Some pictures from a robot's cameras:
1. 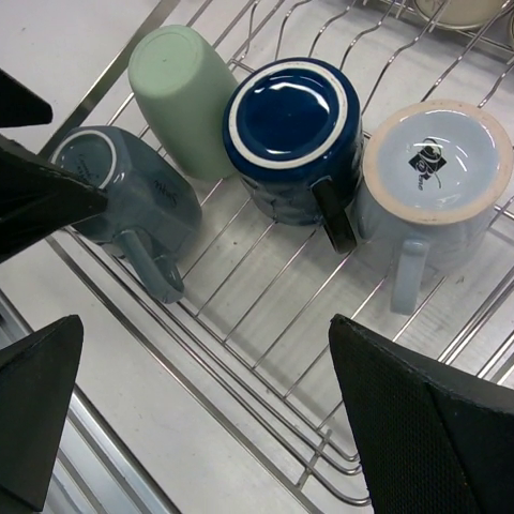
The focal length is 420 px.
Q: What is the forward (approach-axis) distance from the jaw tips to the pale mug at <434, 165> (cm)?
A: I'd say 9.1 cm.
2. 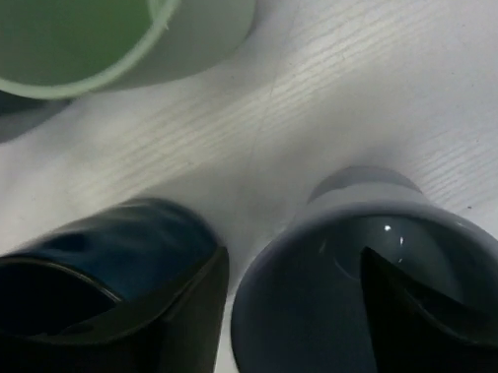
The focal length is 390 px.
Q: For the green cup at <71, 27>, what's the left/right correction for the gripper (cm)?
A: That's 7.4 cm left.
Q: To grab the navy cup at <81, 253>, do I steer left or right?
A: My answer: left.
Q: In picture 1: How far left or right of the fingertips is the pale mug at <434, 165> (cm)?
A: My estimate is 11.6 cm right.
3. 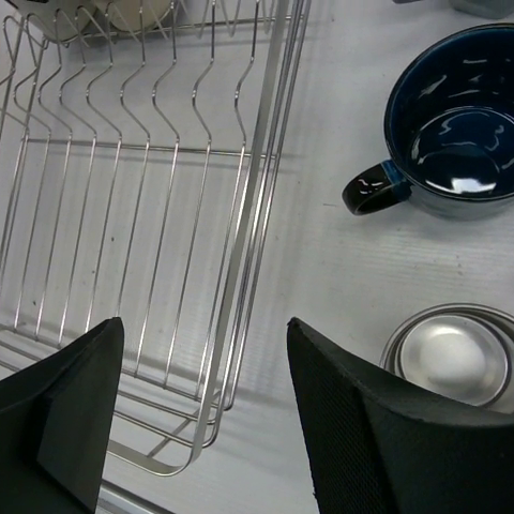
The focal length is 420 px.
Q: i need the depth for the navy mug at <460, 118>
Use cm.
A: 27.3 cm, roughly.
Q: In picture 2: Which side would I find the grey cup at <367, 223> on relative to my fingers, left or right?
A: Looks like right.
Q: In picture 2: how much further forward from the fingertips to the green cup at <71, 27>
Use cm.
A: 4.5 cm from the fingertips.
